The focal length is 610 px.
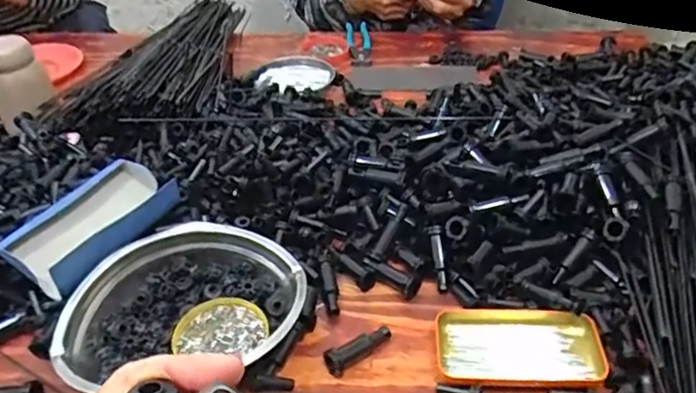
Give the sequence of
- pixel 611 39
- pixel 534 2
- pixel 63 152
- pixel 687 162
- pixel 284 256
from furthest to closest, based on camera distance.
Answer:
pixel 534 2 > pixel 611 39 > pixel 63 152 > pixel 687 162 > pixel 284 256

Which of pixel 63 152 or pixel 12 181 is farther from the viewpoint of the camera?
pixel 63 152

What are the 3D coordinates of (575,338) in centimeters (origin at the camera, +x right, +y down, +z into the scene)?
(21.3, 13.3, 56.7)

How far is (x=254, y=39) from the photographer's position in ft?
3.949

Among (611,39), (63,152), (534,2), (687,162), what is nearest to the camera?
(687,162)

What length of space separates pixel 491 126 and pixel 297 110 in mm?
273

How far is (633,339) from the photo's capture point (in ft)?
1.784

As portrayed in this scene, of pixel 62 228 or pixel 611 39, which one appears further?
pixel 611 39

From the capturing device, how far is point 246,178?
0.696 metres

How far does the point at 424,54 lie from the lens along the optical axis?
3.560 ft

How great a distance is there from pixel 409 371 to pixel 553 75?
23.11 inches

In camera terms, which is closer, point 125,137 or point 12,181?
point 12,181

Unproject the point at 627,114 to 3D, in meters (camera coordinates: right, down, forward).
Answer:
(0.357, -0.105, 0.775)

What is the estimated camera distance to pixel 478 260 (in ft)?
2.026

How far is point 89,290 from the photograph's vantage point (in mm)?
572

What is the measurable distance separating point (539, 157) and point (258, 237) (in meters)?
0.338

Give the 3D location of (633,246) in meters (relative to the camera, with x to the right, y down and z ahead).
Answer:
(0.296, 0.052, 0.628)

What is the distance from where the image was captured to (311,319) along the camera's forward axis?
0.587 m

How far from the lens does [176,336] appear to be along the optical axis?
55.3 centimetres

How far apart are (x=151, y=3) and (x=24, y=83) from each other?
1.467 m

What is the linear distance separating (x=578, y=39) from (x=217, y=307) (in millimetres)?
843

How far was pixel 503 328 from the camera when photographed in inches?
23.15

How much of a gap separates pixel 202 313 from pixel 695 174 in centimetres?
53.3
